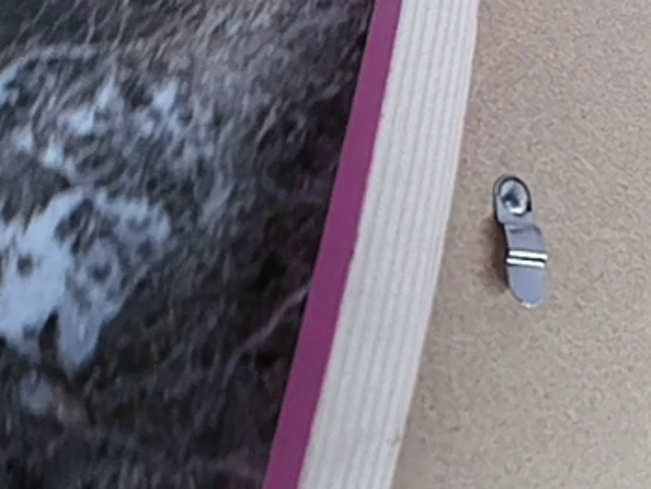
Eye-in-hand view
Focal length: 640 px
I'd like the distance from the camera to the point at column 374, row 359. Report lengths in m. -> 0.093 m
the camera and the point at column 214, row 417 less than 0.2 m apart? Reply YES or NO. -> YES
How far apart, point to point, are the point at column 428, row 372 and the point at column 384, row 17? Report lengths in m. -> 0.065 m
